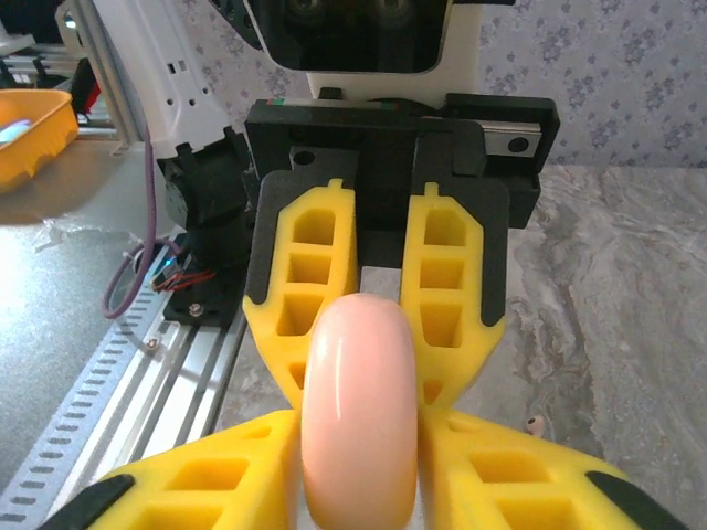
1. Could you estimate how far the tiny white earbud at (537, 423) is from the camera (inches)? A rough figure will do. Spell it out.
Thirteen inches
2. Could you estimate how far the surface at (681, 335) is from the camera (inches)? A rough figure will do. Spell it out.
Sixteen inches
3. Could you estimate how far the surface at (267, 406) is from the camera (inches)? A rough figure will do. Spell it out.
Fourteen inches
